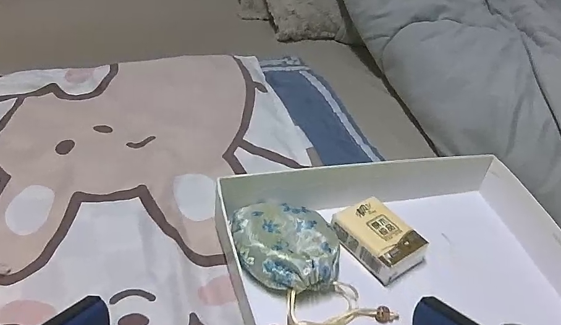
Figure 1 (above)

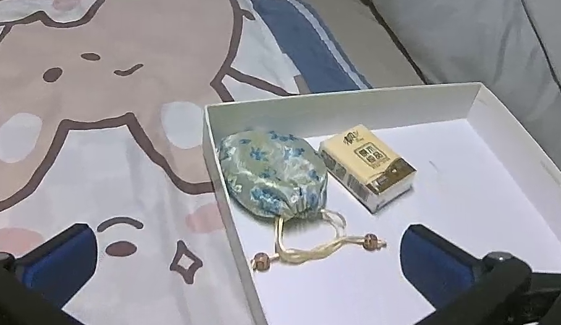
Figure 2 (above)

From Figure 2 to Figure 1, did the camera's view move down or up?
Up
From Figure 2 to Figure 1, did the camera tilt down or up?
Up
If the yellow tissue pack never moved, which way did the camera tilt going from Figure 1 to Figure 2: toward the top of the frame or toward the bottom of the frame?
Toward the bottom of the frame
